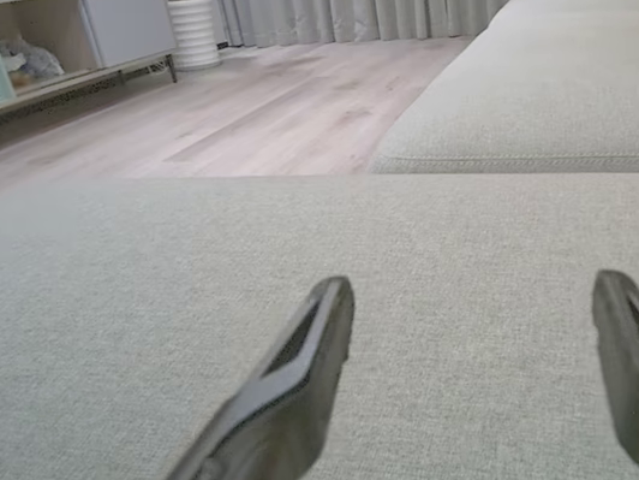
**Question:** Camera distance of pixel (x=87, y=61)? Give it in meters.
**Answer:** 2.87

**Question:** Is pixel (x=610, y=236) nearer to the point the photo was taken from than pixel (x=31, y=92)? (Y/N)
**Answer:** Y

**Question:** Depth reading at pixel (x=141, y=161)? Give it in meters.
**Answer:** 2.07

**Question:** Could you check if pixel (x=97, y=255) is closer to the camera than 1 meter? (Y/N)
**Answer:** Y

